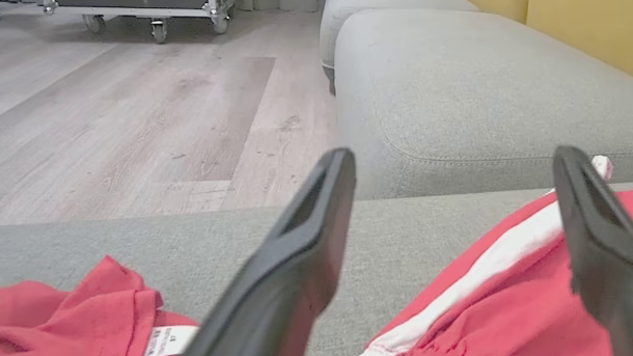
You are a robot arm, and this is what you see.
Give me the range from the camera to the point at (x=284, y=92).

188.7cm

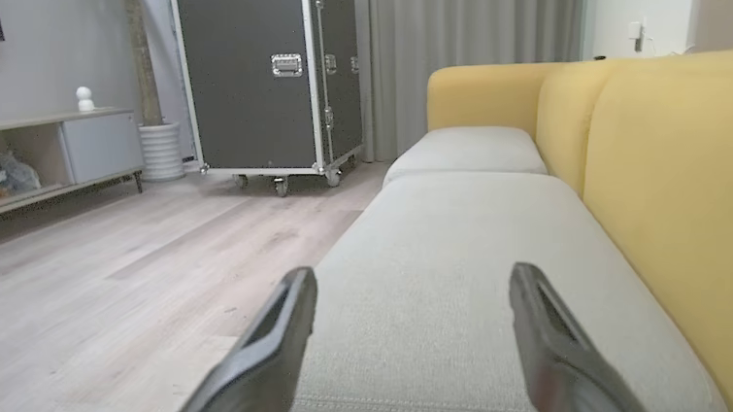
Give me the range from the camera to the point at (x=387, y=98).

350.9cm

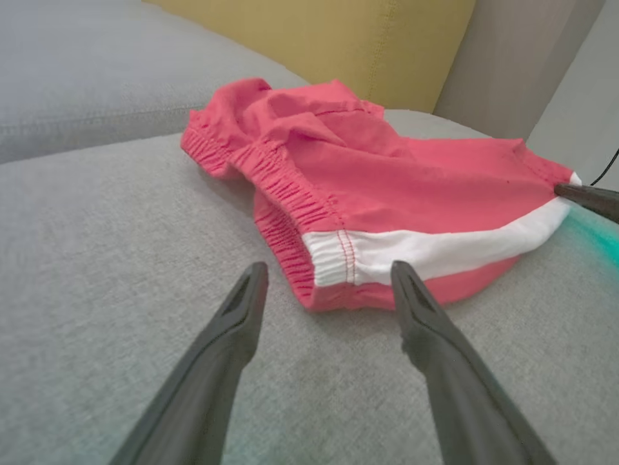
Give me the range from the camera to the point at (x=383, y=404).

11.9cm

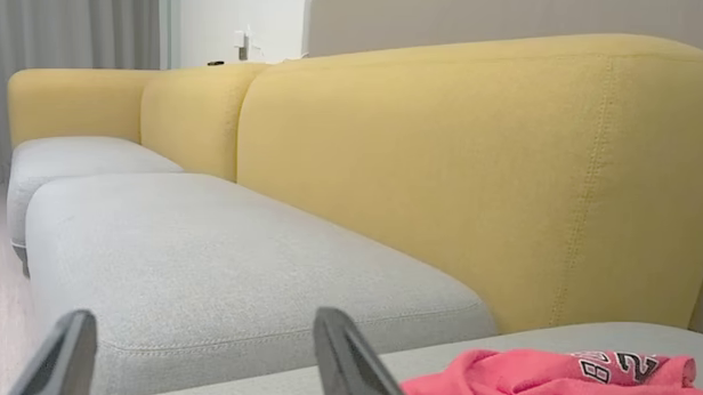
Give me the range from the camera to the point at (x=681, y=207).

85.4cm

